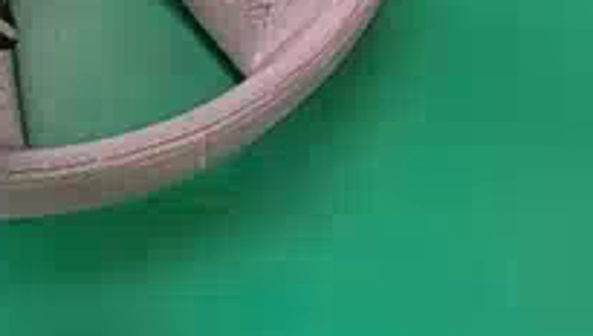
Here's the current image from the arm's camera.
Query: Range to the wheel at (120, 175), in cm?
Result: Somewhere near 18.4 cm.
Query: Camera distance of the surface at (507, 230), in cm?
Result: About 29.8 cm.
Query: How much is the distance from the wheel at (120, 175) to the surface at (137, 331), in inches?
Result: approx 3.4 in
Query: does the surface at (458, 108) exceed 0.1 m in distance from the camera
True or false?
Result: True.
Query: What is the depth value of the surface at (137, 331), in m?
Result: About 0.243 m from the camera.
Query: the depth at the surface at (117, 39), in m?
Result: About 0.267 m.
